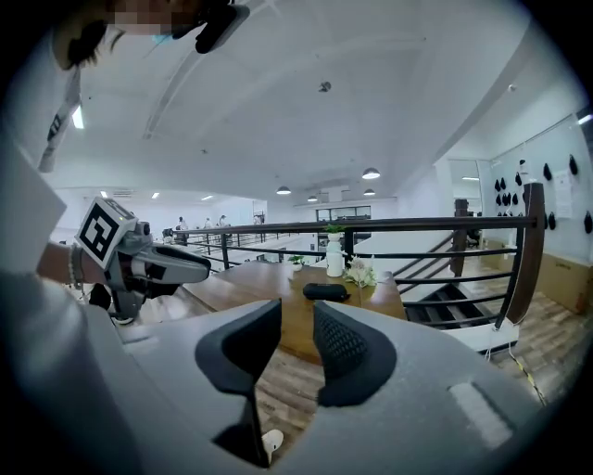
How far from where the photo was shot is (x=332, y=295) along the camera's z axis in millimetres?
462

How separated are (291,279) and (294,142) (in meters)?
3.803

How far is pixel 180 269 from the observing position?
144mm

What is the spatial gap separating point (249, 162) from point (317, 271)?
13.748ft

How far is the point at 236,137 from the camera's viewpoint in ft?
9.437

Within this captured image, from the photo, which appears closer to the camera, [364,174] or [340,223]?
[340,223]

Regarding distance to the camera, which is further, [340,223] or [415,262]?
[415,262]

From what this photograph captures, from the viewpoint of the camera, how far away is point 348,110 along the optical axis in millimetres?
2331

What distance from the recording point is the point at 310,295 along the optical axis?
487 mm

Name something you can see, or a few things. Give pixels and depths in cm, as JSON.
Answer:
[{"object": "plant", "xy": [334, 228], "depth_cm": 67.8}, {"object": "dark railing", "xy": [418, 224], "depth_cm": 66.8}]

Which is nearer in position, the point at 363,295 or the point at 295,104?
the point at 363,295

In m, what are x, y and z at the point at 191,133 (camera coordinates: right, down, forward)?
(-2.354, -2.232, 2.247)

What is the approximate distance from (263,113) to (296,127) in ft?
2.744

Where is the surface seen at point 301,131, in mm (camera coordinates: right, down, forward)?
(91, -2532, 3003)

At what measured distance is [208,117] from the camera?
6.968 feet

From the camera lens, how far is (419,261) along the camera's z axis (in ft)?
5.831

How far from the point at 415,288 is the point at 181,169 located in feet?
18.460

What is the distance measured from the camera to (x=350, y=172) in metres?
4.652
